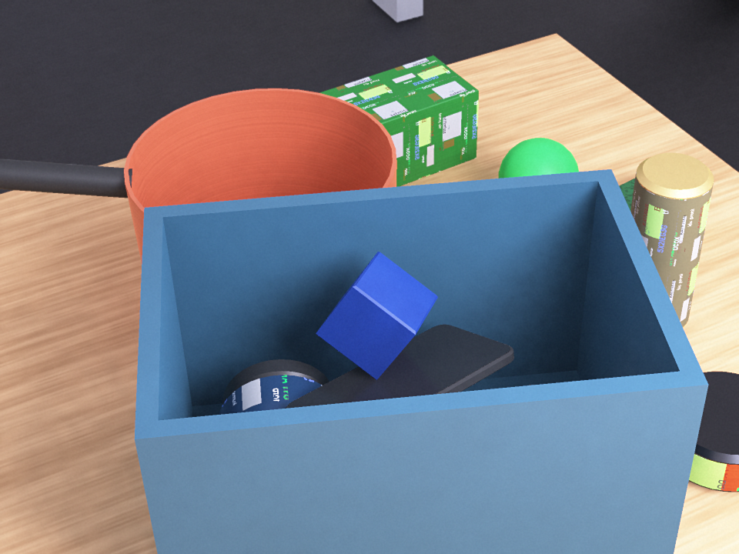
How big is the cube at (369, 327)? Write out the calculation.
Actual size ~ 6.5 cm
Edge pixels: (347, 357), (410, 275)
Size in pixels = sqrt((410 - 347)**2 + (357 - 275)**2) = 103 px
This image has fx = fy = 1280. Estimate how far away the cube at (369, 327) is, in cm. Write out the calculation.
Depth = focal length * actual size / size in pixels = 1280 * 6.5 / 103 = 80.8 cm
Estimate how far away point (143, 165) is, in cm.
97.6
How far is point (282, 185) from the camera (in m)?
1.072
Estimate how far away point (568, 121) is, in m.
1.182
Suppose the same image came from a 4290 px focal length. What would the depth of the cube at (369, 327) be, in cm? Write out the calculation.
Depth = focal length * actual size / size in pixels = 4290 * 6.5 / 103 = 270.7 cm
